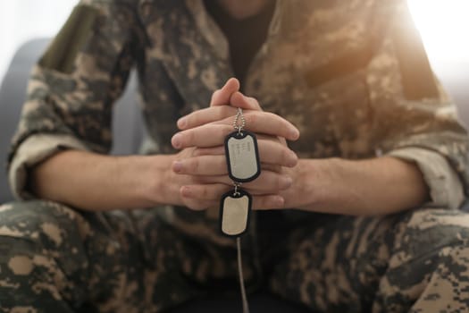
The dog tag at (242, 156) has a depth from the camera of 29.4 in.
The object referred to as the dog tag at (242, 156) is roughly 2.0 in long.
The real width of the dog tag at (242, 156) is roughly 1.3 in.
